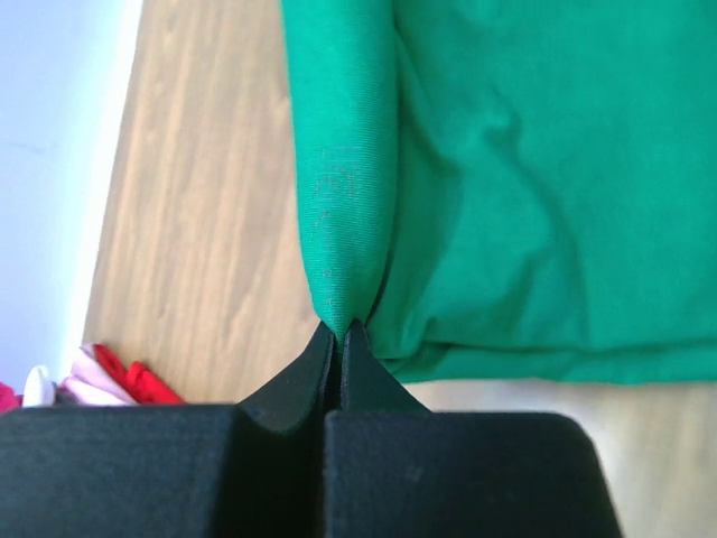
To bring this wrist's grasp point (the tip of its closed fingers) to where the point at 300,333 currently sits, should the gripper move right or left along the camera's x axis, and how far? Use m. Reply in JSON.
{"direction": "left", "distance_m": 0.034}

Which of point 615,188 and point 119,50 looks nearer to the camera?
point 615,188

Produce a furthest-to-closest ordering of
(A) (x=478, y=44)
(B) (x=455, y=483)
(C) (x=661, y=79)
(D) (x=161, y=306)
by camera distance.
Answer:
(D) (x=161, y=306)
(A) (x=478, y=44)
(C) (x=661, y=79)
(B) (x=455, y=483)

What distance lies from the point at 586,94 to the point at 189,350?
330 millimetres

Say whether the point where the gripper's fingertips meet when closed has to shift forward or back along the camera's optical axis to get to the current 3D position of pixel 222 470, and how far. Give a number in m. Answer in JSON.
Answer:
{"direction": "back", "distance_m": 0.114}

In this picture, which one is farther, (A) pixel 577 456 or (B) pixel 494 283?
(B) pixel 494 283

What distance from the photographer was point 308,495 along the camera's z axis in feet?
0.197

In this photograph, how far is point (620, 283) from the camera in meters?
0.174

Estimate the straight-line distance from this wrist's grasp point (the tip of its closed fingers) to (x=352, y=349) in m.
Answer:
0.036

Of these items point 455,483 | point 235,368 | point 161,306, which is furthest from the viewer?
point 161,306

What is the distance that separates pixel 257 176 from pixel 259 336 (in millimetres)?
118

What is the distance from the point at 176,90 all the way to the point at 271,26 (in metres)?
0.124

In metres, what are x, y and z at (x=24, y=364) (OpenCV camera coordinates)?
(-0.377, 0.101, 0.484)

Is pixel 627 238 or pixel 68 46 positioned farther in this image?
pixel 68 46

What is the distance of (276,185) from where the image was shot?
314mm

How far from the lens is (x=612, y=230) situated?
0.178 m

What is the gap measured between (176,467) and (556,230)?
18.3cm

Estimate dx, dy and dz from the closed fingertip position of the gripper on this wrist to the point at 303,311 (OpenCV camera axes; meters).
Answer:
(-0.033, 0.006, 0.145)

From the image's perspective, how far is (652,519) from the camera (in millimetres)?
180

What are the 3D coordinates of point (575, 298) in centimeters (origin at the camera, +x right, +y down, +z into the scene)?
(8.8, 1.0, 18.0)

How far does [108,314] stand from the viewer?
44.9 centimetres

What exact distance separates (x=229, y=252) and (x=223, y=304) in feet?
0.133

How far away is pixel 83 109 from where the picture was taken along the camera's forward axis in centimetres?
45.3

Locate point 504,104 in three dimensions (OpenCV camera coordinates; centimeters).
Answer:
(6.6, -7.8, 20.0)

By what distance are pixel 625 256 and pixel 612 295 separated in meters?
0.017

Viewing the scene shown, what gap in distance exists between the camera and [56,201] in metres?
0.459

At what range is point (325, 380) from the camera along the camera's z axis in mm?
94
